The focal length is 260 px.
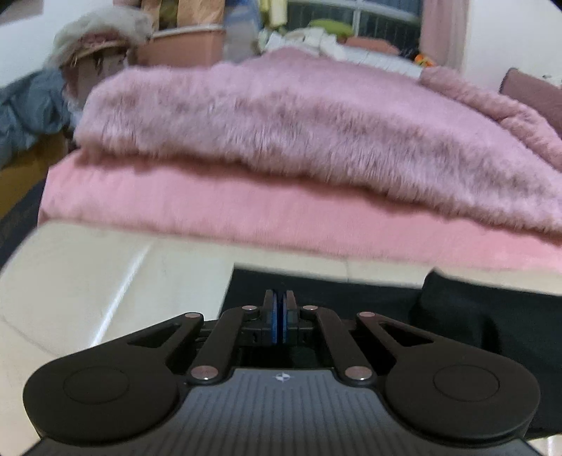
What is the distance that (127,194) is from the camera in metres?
0.271

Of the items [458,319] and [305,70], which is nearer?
[458,319]

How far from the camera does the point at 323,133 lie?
9.92 inches

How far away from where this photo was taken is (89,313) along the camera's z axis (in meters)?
0.177

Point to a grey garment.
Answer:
[25, 105]

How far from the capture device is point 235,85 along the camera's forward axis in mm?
255

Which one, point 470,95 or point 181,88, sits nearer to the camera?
point 181,88

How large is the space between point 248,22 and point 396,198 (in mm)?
1916

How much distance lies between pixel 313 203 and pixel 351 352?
214mm

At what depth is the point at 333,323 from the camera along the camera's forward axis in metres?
0.090

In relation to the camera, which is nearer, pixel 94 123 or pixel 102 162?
pixel 94 123

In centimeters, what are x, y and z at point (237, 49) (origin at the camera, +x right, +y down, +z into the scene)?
(-33.5, -137.7, 155.6)

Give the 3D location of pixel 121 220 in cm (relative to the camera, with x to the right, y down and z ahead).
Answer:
(-18.7, -1.7, 26.1)

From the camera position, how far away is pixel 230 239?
0.259 meters

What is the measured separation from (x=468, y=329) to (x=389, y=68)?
6.634ft

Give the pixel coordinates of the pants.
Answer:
[474,309]

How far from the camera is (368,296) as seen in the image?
0.198 metres

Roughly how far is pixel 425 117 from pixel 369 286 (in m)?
0.228

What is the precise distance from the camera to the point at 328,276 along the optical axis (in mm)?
231
